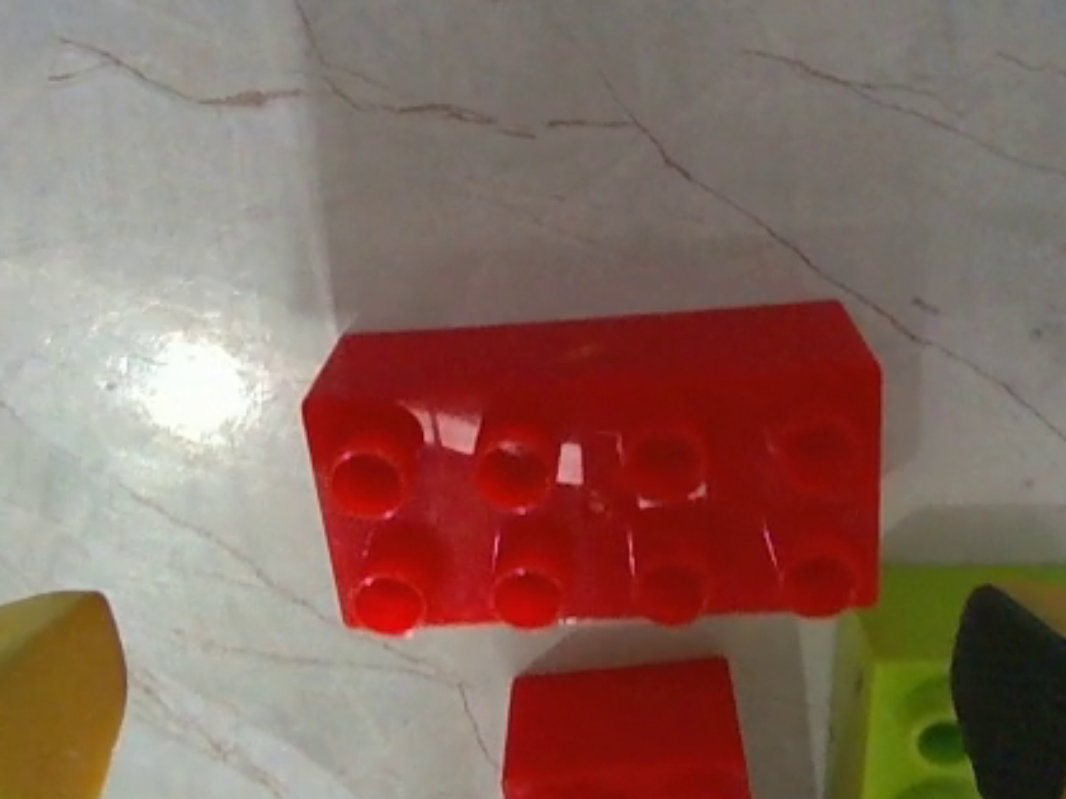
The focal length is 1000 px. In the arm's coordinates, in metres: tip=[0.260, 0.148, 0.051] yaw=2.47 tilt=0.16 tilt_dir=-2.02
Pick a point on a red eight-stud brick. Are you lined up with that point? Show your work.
Red eight-stud brick: at (592, 462)
Going straight down, the gripper lands at: (545, 521)
Offset right in the image ≈ 0.006 m
Offset up in the image ≈ 0.007 m
Image right, in the arm's axes = (cos(yaw), sin(yaw)) = (cos(2.47), sin(2.47)) = (-0.783, 0.622)
Image up, in the arm's axes = (-sin(yaw), cos(yaw)) = (-0.622, -0.783)
Move = offset right × image right + offset up × image up = 0.006 × (-0.783, 0.622) + 0.007 × (-0.622, -0.783) = (-0.009, -0.002) m
Goal = tip + move = (0.260, 0.148) + (-0.009, -0.002) = (0.251, 0.146) m
Length of the move = √((-0.009)² + (-0.002)²) = 0.009 m
Lined up (within 0.02 m)? 0.009 < 0.02, so yes
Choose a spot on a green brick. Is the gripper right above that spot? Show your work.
Green brick: at (917, 724)
Going straight down, the gripper lands at: (545, 521)
Offset right in the image ≈ 0.044 m
Offset up in the image ≈ -0.026 m
Image right, in the arm's axes = (cos(yaw), sin(yaw)) = (cos(2.47), sin(2.47)) = (-0.783, 0.622)
Image up, in the arm's axes = (-sin(yaw), cos(yaw)) = (-0.622, -0.783)
Move = offset right × image right + offset up × image up = 0.044 × (-0.783, 0.622) + (-0.026) × (-0.622, -0.783) = (-0.018, 0.048) m
Goal = tip + move = (0.260, 0.148) + (-0.018, 0.048) = (0.242, 0.196) m
Length of the move = √((-0.018)² + 0.048²) = 0.051 m
Lined up (within 0.02 m)? 0.051 ≥ 0.02, so no
